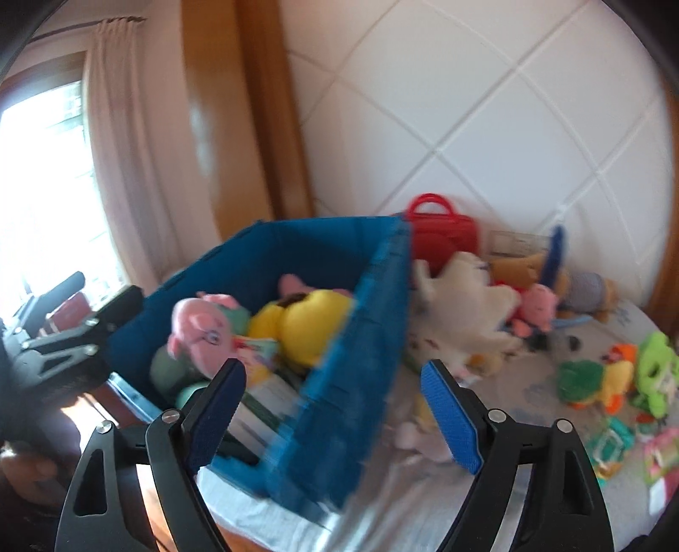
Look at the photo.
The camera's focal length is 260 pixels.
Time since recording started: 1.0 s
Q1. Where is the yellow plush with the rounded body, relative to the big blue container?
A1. The yellow plush is inside the blue container.

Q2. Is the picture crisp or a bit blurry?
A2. A bit blurry

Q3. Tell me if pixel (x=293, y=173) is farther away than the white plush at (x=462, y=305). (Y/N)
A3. Y.

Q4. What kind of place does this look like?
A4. A room inside a home

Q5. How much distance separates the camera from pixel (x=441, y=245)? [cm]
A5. 68.7 centimetres.

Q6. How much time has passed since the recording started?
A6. 1.0 s

